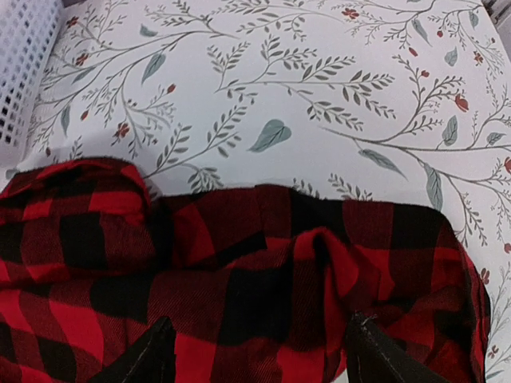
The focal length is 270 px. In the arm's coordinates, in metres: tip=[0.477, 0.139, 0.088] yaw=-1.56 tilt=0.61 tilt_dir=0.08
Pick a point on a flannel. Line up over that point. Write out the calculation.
Flannel: at (259, 273)
Where the gripper would land: (266, 289)
Gap right in the picture: about -0.002 m
Gap up in the picture: about 0.017 m
Picture right, in the arm's axes = (cos(yaw), sin(yaw)) = (cos(-1.56), sin(-1.56)) = (0.011, -1.000)
Picture up, in the arm's axes = (-sin(yaw), cos(yaw)) = (1.000, 0.011)
Move = gap right * picture right + gap up * picture up = -0.002 * (0.011, -1.000) + 0.017 * (1.000, 0.011) = (0.017, 0.002) m
Target = tip + move = (0.477, 0.139) + (0.017, 0.002) = (0.494, 0.141) m
Length of the move = sqrt(0.017^2 + 0.002^2) = 0.017 m
Lined up before moving (within 0.02 m)? 0.017 < 0.02, so yes
